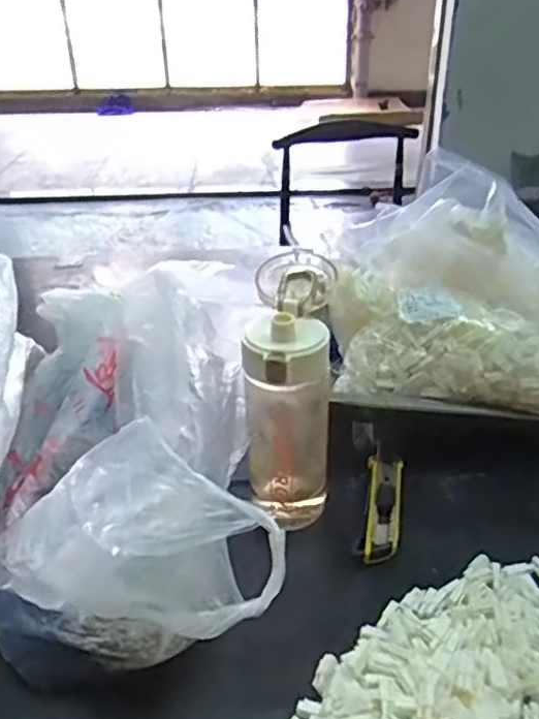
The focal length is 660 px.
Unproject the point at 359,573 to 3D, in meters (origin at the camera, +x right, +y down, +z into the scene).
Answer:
(0.074, 0.174, 0.529)

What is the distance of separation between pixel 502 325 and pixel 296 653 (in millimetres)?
333

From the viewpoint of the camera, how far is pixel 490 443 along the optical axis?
25.63 inches

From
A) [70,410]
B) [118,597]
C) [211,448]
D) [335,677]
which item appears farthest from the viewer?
[70,410]

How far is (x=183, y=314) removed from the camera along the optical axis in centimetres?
66.2

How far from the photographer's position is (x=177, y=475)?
1.423 ft

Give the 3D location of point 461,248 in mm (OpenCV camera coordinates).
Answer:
(184, -106, 624)

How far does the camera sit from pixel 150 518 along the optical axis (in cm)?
41.4

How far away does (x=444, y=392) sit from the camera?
0.598m

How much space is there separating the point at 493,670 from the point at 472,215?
388mm

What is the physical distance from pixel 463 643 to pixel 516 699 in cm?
4.6

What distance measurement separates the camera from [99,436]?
57.6 cm

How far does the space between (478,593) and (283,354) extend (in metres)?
0.237

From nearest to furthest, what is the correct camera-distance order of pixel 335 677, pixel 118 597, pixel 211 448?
pixel 118 597, pixel 335 677, pixel 211 448

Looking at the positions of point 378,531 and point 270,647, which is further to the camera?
point 378,531

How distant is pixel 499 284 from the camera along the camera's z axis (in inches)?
24.88

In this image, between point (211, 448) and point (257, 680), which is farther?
point (211, 448)

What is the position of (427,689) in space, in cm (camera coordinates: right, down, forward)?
(10.1, 20.9, 41.1)

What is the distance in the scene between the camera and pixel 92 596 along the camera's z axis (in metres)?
0.382

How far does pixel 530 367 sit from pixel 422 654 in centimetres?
27.7

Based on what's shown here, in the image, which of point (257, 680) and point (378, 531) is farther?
point (378, 531)

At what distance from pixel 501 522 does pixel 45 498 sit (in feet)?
1.282

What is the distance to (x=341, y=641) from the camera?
1.532 ft
